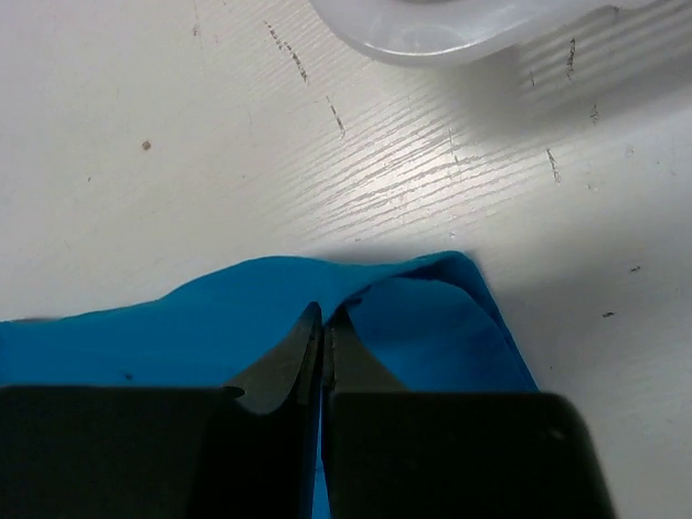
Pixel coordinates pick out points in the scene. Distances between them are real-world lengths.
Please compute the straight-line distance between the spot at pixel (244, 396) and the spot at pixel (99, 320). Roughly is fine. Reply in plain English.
The distance separating the spot at pixel (244, 396) and the spot at pixel (99, 320) is roughly 11 inches.
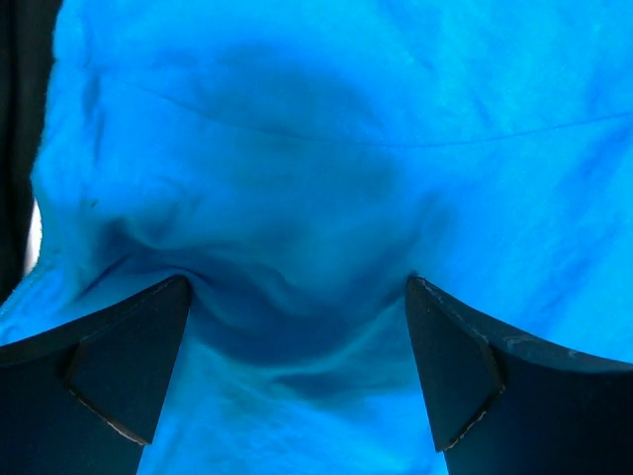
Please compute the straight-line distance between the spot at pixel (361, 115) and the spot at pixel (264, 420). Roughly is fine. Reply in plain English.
The distance separating the spot at pixel (361, 115) and the spot at pixel (264, 420) is roughly 5 inches.
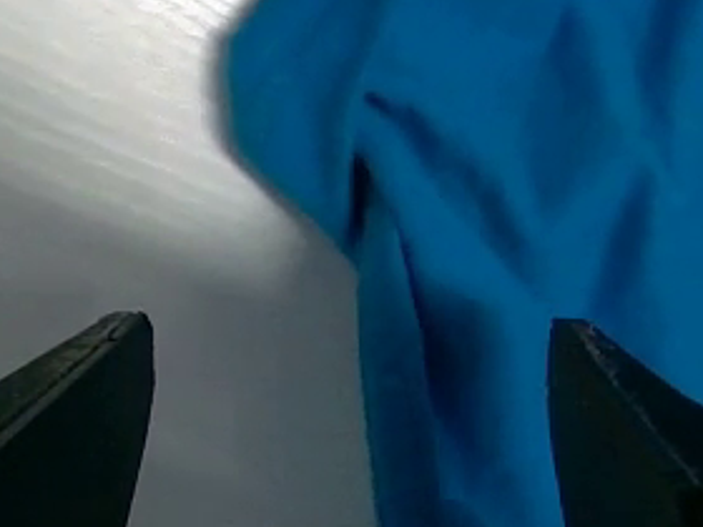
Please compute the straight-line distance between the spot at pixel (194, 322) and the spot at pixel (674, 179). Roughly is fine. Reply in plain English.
The distance separating the spot at pixel (194, 322) and the spot at pixel (674, 179) is roughly 4 inches.
